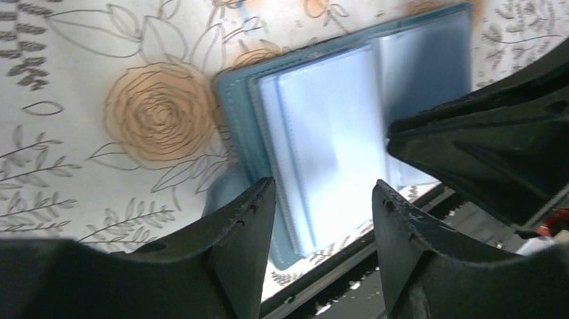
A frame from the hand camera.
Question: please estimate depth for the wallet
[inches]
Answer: 6.0

